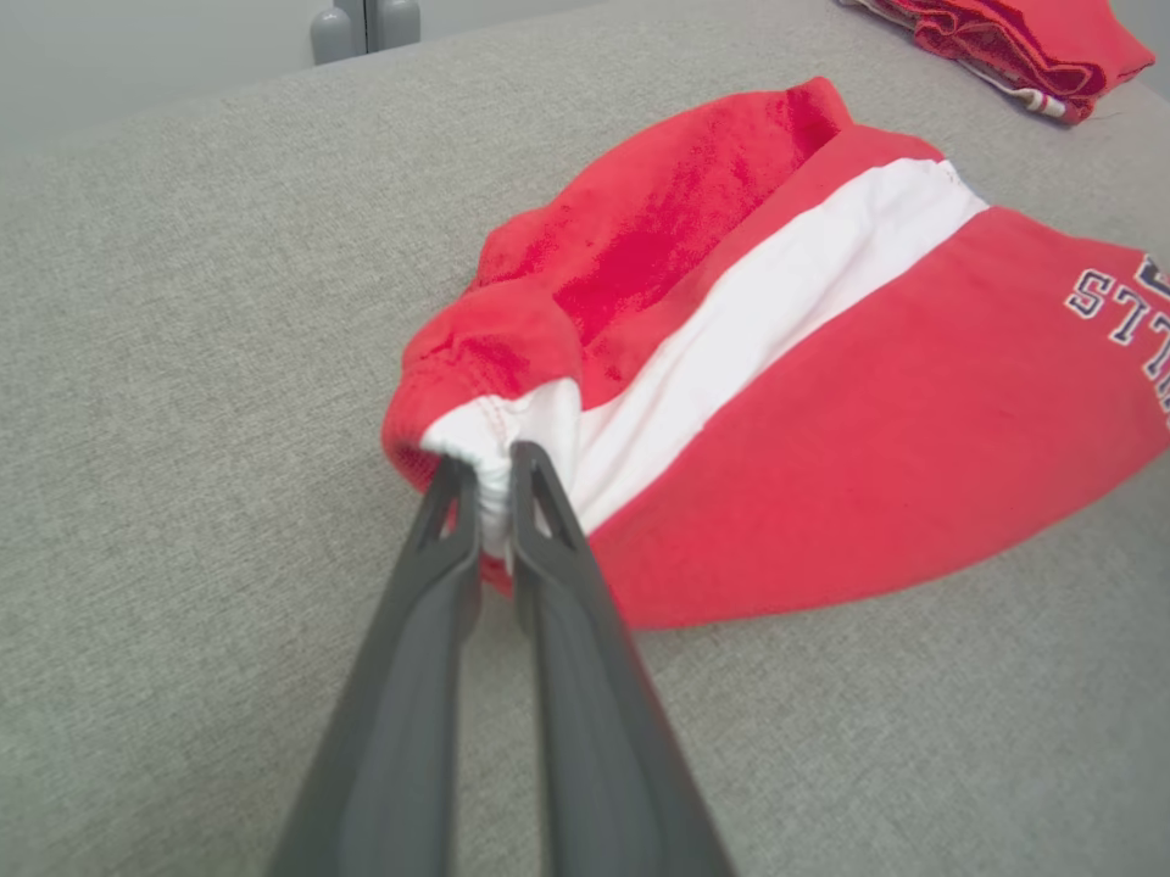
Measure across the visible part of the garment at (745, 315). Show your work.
Real size ≈ 17.3 cm
Edge pixels: (625, 141), (927, 578)
Size in pixels = sqrt((927 - 625)^2 + (578 - 141)^2) = 531 px
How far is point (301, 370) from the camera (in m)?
0.196
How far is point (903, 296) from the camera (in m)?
0.192
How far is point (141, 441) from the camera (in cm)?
18.0
